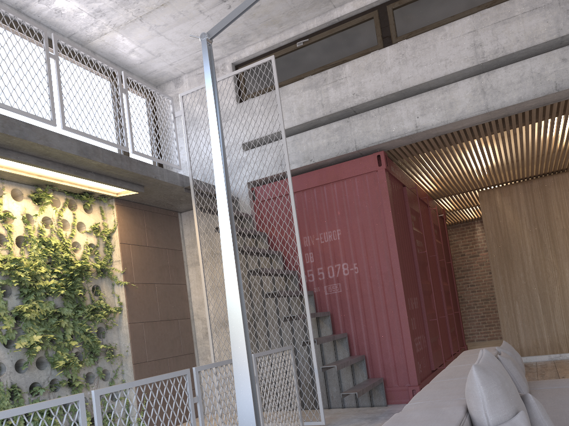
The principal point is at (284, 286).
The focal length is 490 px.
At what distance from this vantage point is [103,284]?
234 inches

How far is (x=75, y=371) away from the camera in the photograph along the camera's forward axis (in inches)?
209

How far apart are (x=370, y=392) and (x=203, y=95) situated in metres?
4.81

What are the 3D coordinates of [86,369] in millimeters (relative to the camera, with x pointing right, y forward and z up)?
(-2247, 5543, -944)

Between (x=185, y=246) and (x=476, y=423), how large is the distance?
5.86 metres

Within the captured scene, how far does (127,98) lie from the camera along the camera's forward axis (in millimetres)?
5360

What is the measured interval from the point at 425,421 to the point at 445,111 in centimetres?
464

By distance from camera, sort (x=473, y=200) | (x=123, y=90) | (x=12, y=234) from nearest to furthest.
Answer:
(x=12, y=234), (x=123, y=90), (x=473, y=200)

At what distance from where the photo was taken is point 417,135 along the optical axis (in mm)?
5797

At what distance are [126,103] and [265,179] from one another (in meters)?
2.08

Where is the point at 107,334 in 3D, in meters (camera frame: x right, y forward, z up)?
(-2.14, 5.89, -0.59)

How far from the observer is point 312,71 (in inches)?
252

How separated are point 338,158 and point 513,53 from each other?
7.27 ft

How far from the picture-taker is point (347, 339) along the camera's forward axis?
19.9 ft

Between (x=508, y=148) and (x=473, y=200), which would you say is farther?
(x=473, y=200)

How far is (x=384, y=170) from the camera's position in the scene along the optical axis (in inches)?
235

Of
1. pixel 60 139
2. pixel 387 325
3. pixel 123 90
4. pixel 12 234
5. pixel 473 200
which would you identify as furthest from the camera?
pixel 473 200

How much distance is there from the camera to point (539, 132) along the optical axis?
629 centimetres

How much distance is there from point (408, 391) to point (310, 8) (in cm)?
490

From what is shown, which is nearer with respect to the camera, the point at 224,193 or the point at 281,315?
the point at 224,193

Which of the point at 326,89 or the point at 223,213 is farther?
the point at 326,89

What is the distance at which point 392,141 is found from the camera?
588 cm

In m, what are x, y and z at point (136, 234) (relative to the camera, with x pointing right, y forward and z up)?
(-1.92, 6.34, 0.68)
